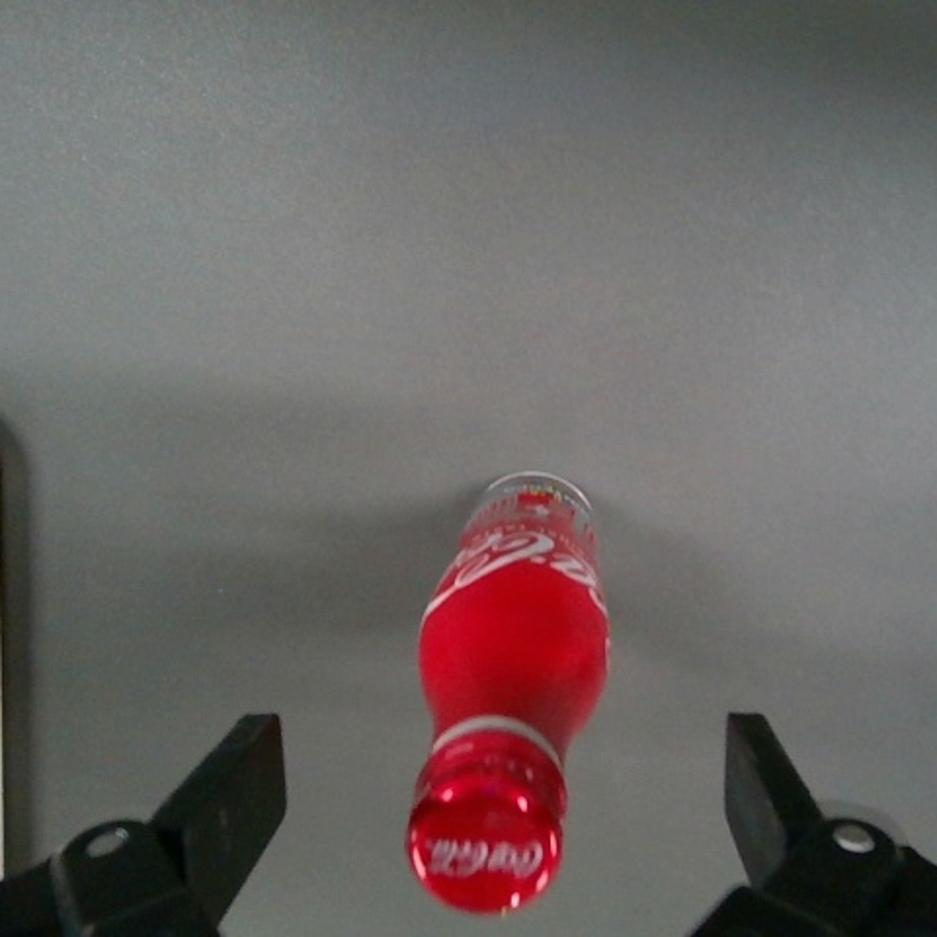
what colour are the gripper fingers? Black
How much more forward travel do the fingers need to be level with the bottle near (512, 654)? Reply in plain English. It's 16 mm.
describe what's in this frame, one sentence A red Coca-Cola bottle stands on a plain grey surface, seen from above between two black gripper fingers.
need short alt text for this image Wrist-camera view of a Coca-Cola bottle between open gripper fingers.
